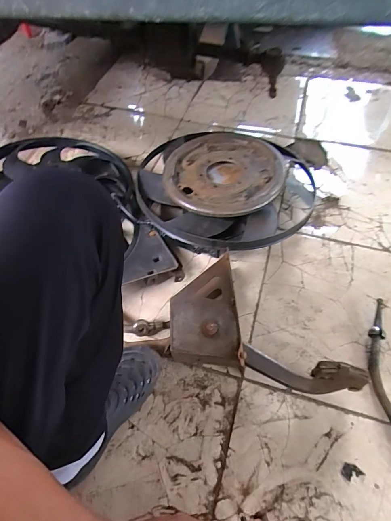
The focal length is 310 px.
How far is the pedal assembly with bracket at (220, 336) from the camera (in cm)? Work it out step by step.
Opposite edges: (212, 264), (360, 390)
Actual span ≈ 39.6 cm
Span in pixels = √((360 - 212)² + (390 - 264)²) = 194 px
Distance = focal length · actual span / span in pixels = 310 · 39.6 / 194 = 63.3 cm
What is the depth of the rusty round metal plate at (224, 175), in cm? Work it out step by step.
Opposite edges: (162, 174), (286, 174)
Actual span ≈ 30.9 cm
Span in pixels = 286 - 162 = 124 px
Distance = focal length · actual span / span in pixels = 310 · 30.9 / 124 = 77.2 cm
